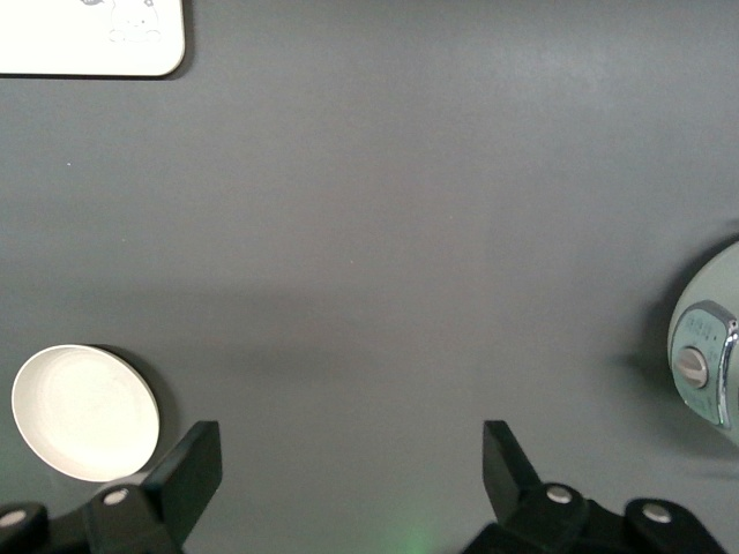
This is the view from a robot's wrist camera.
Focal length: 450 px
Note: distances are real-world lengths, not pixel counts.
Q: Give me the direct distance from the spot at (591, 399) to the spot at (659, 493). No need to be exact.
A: About 0.16 meters.
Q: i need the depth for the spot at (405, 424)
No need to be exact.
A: About 0.58 meters.
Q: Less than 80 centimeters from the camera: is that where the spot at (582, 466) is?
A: Yes.
